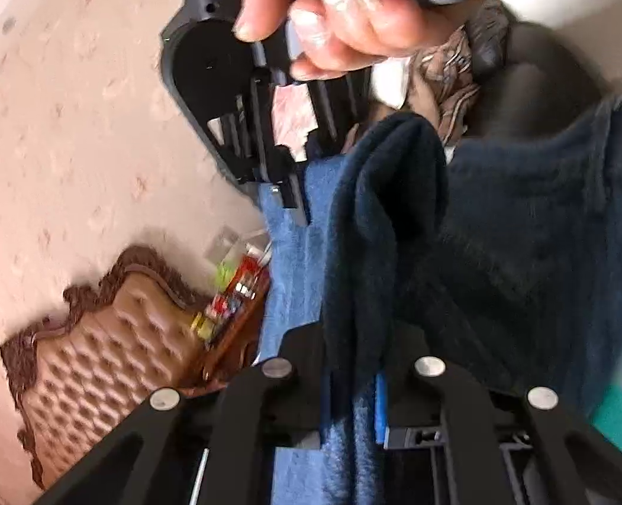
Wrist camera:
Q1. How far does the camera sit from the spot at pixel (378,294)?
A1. 0.10 m

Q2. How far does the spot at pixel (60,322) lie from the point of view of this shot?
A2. 1.59 m

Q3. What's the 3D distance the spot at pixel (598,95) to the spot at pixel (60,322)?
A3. 2.45 m

